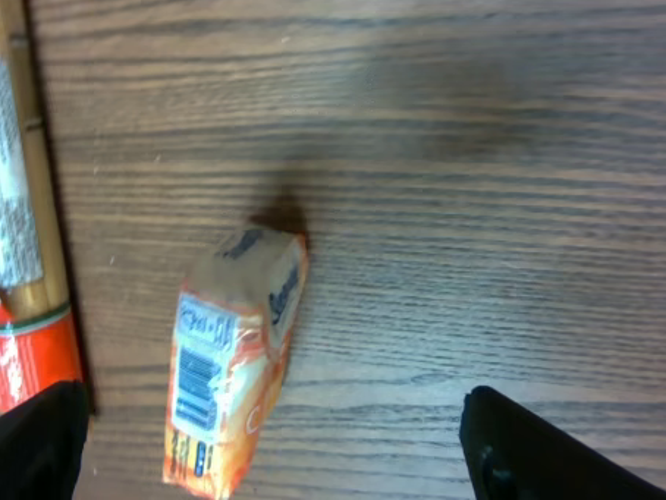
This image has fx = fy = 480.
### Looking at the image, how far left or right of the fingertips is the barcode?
2.2 cm left

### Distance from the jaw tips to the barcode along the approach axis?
3.2 cm

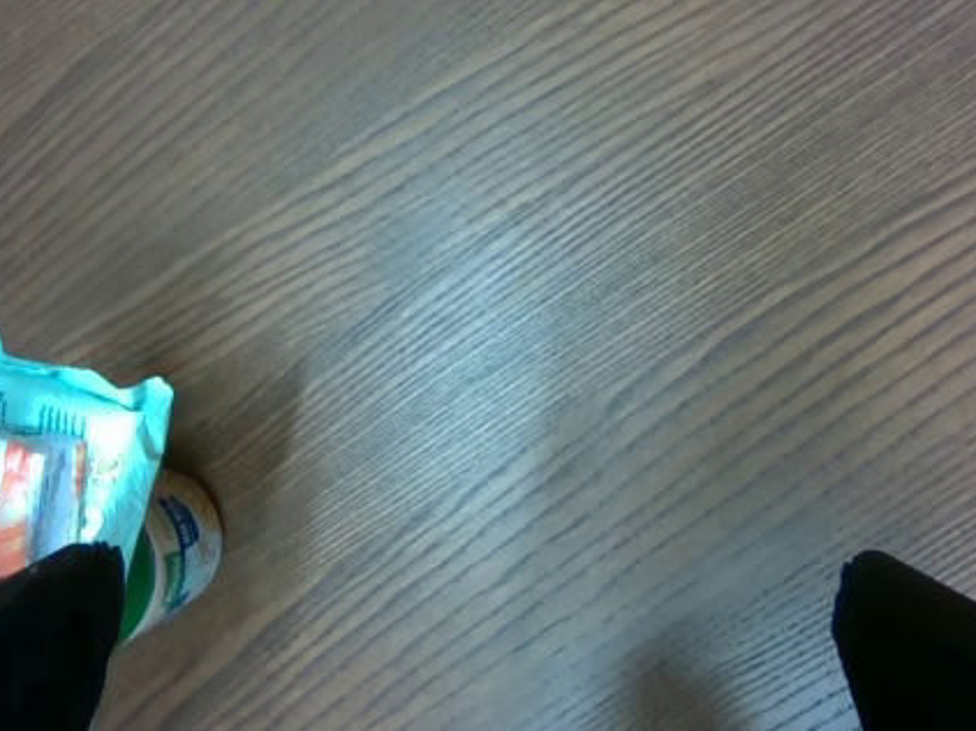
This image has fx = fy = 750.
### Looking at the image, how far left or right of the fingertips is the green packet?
15.4 cm left

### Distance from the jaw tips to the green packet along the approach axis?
14.4 cm

